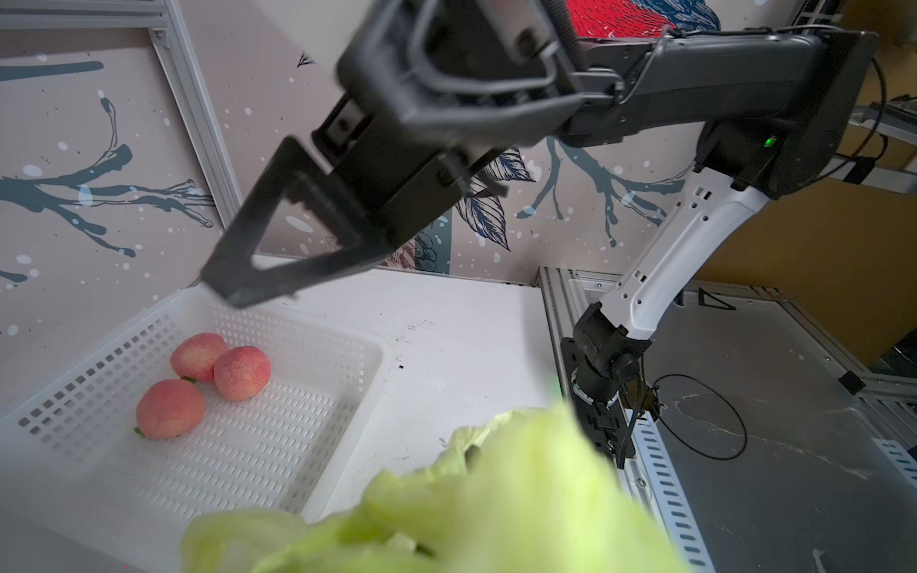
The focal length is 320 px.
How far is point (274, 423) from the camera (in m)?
0.437
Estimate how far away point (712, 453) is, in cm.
45.5
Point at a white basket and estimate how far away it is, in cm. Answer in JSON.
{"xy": [116, 488], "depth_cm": 36.7}
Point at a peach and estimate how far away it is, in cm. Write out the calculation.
Pixel: (243, 366)
Edges: (228, 352), (256, 394)
Apparent size = √((256 − 228)² + (394 − 352)²) = 50 px
Real size ≈ 6.5 cm
Distance from the camera = focal length × real size ÷ apparent size = 320 × 6.5 ÷ 50 = 41.6 cm
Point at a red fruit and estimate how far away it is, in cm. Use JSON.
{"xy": [196, 355], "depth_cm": 43.9}
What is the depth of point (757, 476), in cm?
43.5
